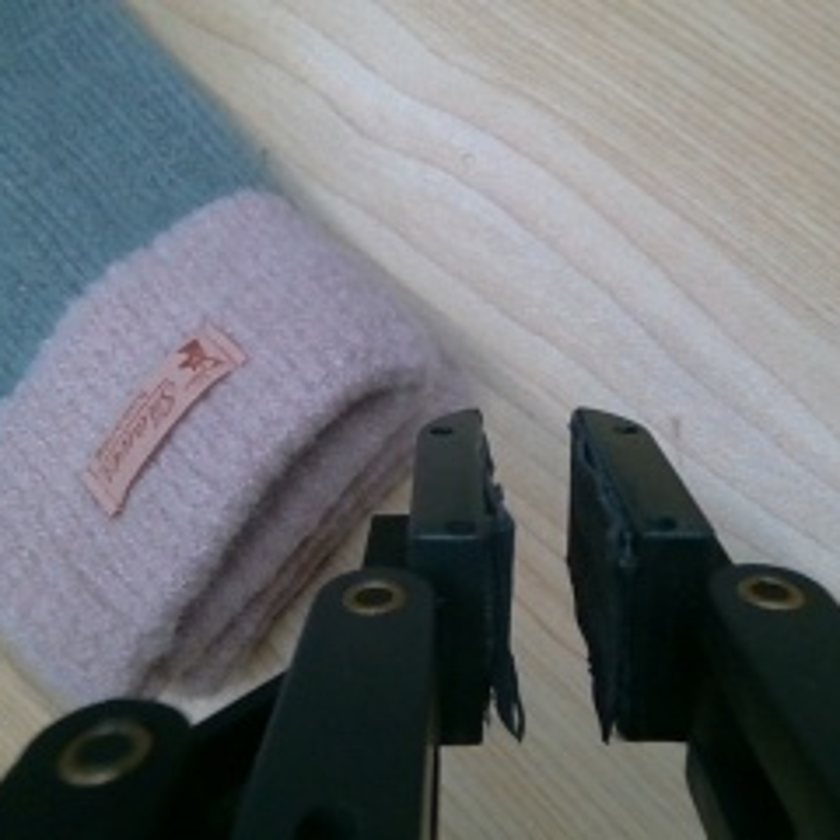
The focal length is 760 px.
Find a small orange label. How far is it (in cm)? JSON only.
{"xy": [204, 358], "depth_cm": 12.0}
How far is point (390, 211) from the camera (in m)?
0.167
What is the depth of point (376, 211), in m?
0.167
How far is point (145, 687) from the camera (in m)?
0.119
